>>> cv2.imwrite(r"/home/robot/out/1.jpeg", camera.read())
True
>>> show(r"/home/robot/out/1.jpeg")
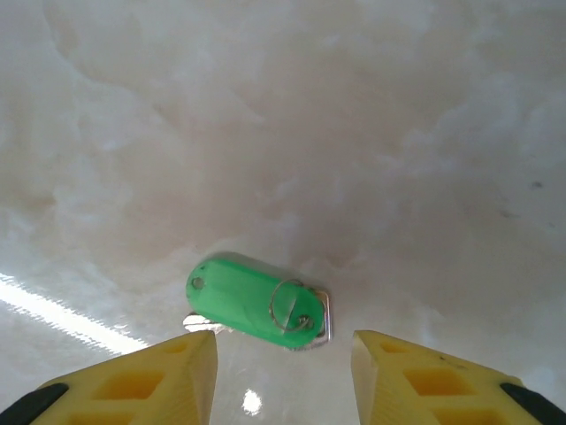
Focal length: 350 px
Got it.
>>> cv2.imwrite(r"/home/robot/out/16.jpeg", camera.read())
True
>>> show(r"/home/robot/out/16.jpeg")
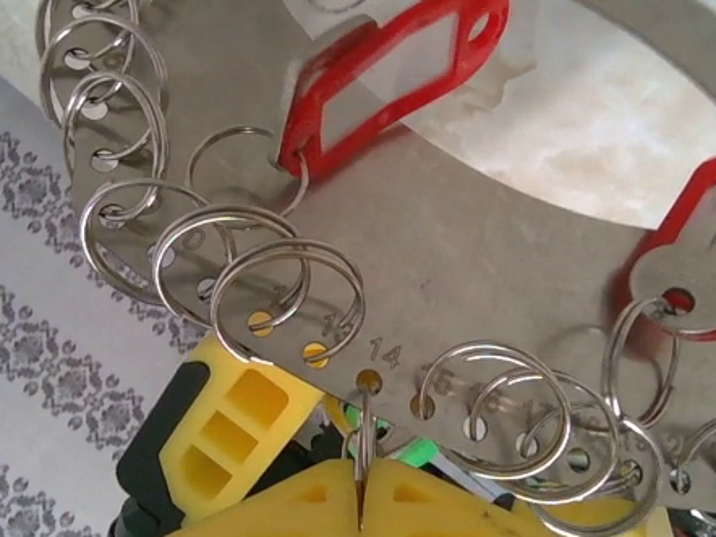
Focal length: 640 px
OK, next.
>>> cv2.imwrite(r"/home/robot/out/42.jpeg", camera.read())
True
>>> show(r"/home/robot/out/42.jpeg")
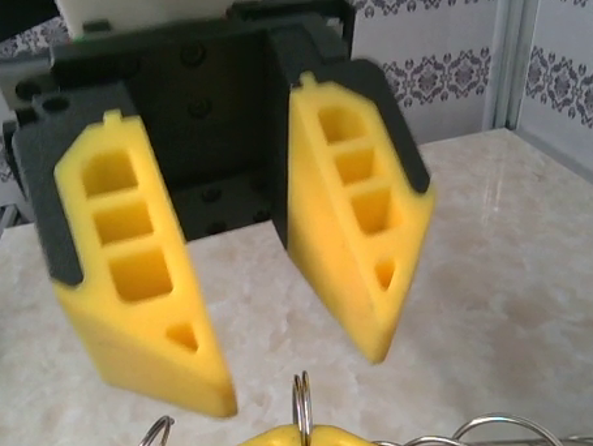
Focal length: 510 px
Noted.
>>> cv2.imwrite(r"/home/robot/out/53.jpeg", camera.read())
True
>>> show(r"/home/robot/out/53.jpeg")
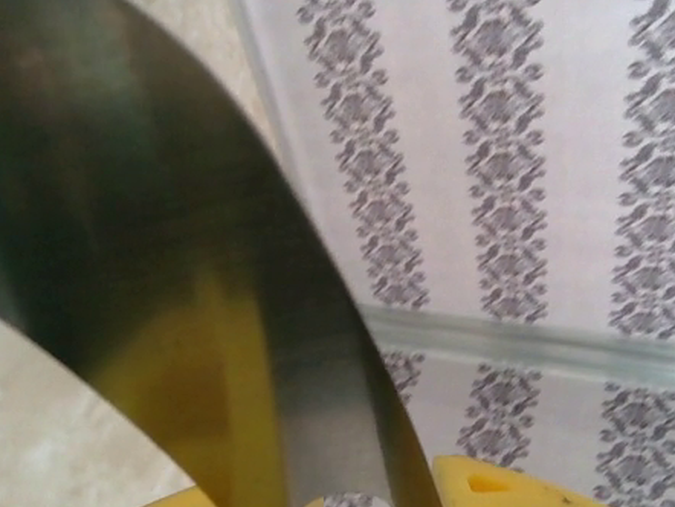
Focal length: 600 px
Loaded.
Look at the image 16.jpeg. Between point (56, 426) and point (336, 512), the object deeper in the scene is point (56, 426).
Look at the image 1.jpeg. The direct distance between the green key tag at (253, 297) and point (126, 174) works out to 6.0 cm.
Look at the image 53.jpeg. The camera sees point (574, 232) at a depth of 55.6 cm.
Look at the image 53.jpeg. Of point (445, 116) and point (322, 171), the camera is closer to point (445, 116).
